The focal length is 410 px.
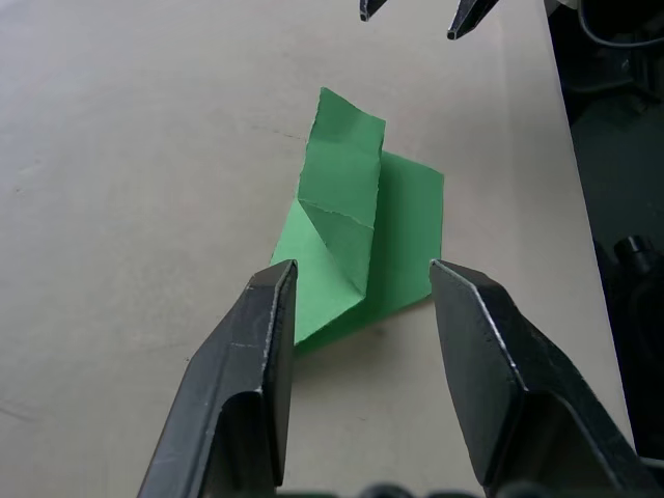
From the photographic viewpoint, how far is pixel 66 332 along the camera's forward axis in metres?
0.14

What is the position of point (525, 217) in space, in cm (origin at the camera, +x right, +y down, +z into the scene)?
(10.8, -1.7, 22.7)

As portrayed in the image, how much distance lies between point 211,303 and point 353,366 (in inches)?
2.30

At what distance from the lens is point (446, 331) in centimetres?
9.0

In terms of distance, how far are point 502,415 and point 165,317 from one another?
12.2 centimetres

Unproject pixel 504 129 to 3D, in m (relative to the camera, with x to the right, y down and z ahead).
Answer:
(0.111, -0.076, 0.261)

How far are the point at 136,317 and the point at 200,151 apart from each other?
0.269 feet

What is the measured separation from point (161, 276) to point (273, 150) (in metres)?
0.08

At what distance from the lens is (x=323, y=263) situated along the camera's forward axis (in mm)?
161

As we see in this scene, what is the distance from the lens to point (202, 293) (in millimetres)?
156

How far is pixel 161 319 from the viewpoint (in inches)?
5.81

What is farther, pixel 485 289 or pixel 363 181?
pixel 363 181

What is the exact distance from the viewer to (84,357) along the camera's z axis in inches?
5.28

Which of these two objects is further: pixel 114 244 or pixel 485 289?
pixel 114 244

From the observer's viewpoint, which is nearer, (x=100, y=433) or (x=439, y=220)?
(x=100, y=433)

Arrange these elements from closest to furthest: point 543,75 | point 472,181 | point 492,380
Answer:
point 492,380 < point 472,181 < point 543,75

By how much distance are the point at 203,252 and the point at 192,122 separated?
70mm

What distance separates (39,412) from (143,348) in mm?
33

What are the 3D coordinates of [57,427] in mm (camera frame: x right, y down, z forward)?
(-83, 55, 122)

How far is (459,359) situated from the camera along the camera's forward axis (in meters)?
0.08

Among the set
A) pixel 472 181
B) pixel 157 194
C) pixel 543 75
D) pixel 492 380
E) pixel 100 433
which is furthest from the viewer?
pixel 543 75

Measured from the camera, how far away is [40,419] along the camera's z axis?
0.12m

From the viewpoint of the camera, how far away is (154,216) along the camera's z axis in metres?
0.17
